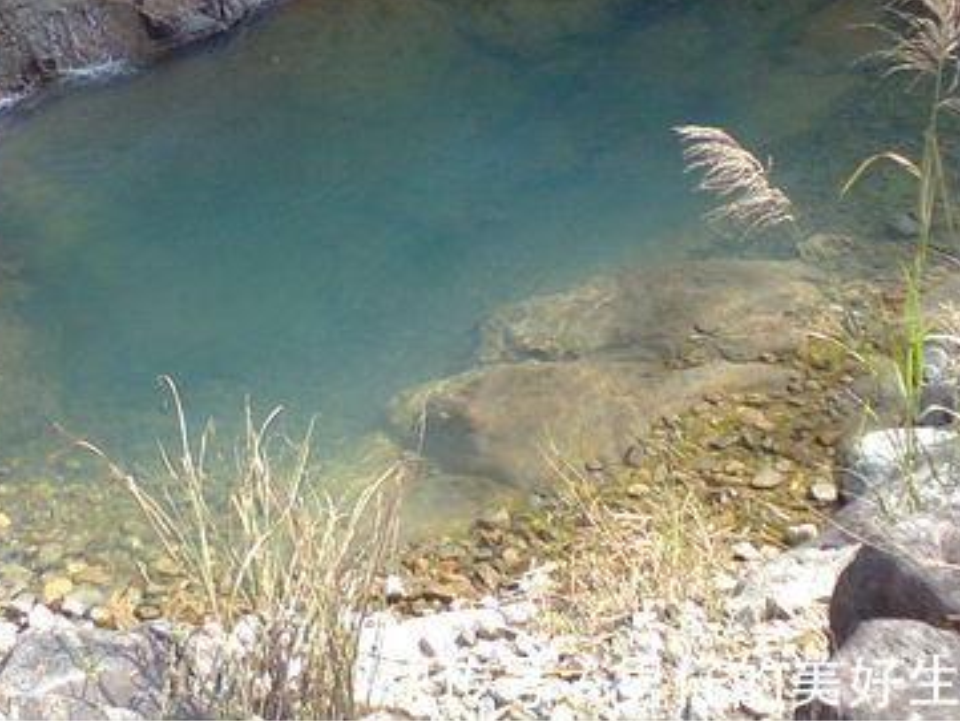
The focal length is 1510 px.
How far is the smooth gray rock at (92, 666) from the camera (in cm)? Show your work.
Edge pixels: (0, 671), (164, 675)
True span: about 32.8 cm
Span in pixels = sqrt((164 - 0)^2 + (675 - 671)^2) = 164 px
Distance = focal length * true span / span in pixels = 1510 * 32.8 / 164 = 302.0 cm
